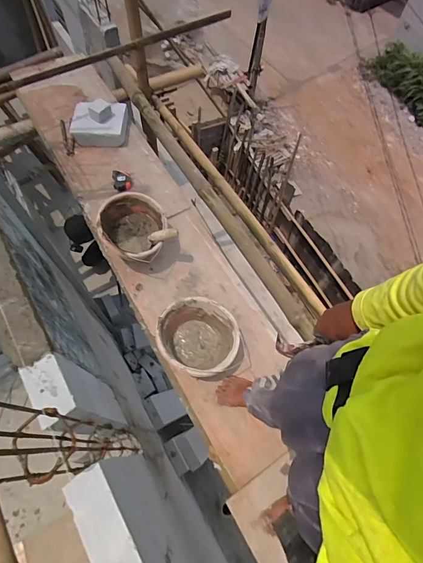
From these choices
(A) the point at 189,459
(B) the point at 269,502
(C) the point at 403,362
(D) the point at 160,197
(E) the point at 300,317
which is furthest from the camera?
(A) the point at 189,459

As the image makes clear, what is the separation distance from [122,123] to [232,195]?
0.607 meters

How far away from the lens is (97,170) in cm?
152.8

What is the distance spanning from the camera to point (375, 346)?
1.051 feet

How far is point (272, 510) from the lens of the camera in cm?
107.3

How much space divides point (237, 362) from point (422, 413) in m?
0.833

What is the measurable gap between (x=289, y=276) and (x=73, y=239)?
188.7 centimetres

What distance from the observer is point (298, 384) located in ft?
1.611

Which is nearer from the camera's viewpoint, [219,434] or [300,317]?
[219,434]

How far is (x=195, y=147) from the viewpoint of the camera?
1782 millimetres

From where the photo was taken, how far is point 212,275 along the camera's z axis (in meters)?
1.372

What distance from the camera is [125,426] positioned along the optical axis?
1.282 m

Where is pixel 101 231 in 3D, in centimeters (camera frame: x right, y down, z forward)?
(-37.8, -17.3, 121.4)

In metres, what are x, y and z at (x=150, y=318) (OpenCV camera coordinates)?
(-0.216, 0.130, 1.280)

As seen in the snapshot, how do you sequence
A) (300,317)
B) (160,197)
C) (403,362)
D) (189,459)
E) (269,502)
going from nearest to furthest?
(403,362) < (269,502) < (300,317) < (160,197) < (189,459)

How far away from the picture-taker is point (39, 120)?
176.0 cm

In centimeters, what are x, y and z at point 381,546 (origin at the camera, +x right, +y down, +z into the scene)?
(11.4, 17.5, 25.0)

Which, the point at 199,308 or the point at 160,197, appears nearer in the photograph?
the point at 199,308

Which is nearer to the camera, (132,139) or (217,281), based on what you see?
(217,281)

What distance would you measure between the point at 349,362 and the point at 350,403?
0.080m

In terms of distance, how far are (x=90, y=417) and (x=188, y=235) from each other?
2.578 feet

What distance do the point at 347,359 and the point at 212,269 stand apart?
1.030m

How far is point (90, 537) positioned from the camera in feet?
2.222
